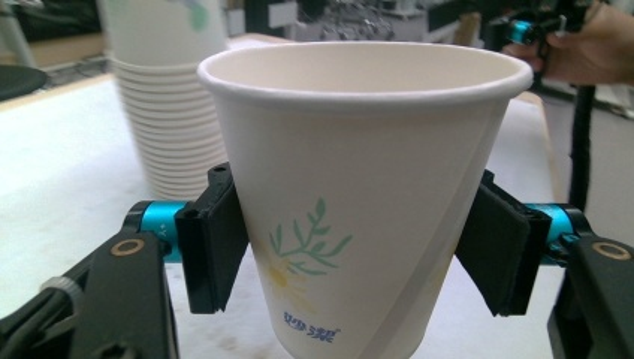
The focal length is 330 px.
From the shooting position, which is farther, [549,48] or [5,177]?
[549,48]

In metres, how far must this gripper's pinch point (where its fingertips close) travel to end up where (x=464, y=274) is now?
0.134

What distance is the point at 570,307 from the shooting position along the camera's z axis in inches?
2.59

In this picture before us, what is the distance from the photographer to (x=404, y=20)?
3862mm

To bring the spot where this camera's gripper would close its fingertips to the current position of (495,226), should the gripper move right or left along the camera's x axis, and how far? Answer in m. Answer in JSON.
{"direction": "right", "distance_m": 0.032}

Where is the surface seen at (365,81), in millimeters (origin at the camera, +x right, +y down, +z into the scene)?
(14, -28, 94)

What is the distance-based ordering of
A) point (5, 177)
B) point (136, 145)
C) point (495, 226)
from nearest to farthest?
point (495, 226) < point (136, 145) < point (5, 177)

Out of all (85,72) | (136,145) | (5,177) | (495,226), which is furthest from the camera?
(85,72)

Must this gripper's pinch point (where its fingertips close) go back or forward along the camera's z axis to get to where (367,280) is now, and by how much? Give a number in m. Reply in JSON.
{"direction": "back", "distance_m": 0.042}

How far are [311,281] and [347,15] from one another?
3932mm

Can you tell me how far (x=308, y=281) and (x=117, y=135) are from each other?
303 millimetres

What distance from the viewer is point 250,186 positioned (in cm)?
7.0

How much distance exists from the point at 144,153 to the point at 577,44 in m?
0.370

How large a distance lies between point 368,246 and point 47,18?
2.770m

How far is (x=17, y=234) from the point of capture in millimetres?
203

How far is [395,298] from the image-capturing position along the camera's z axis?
7.7cm

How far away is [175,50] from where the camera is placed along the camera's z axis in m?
0.175

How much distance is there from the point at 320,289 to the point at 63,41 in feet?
9.200

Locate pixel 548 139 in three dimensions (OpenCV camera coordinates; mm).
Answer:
(266, -45, 372)

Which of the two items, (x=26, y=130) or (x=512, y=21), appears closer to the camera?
(x=512, y=21)

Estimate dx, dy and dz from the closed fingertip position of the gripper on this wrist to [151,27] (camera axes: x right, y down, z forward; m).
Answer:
(-0.096, -0.086, 0.054)

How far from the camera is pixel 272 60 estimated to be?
9.1cm

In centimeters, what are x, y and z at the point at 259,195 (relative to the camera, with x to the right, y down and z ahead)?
(-1.2, 0.3, 6.9)

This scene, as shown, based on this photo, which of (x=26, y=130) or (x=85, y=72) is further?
(x=85, y=72)

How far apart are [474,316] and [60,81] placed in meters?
2.483

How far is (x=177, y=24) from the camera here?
17.0cm

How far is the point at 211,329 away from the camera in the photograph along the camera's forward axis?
0.535 feet
